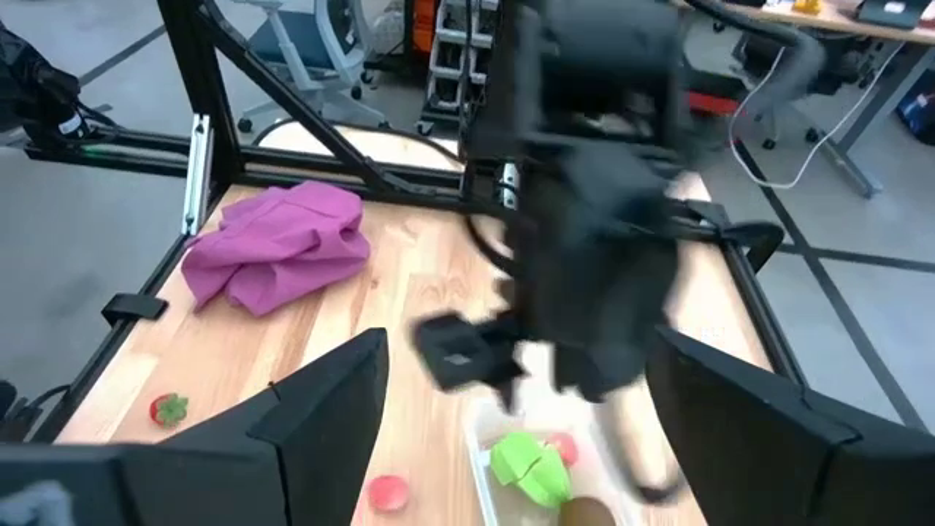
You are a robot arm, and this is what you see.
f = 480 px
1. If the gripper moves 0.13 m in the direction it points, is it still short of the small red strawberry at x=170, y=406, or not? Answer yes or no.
yes
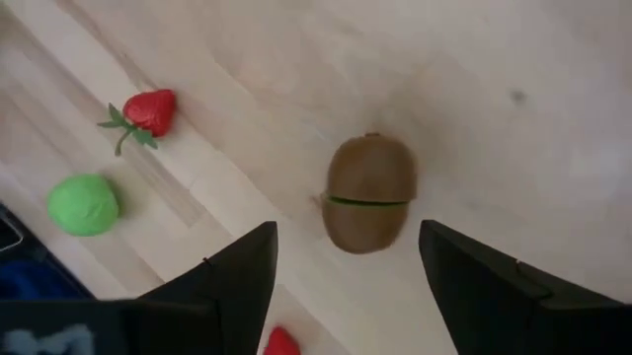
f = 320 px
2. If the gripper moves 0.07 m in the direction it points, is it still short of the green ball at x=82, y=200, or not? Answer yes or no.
yes
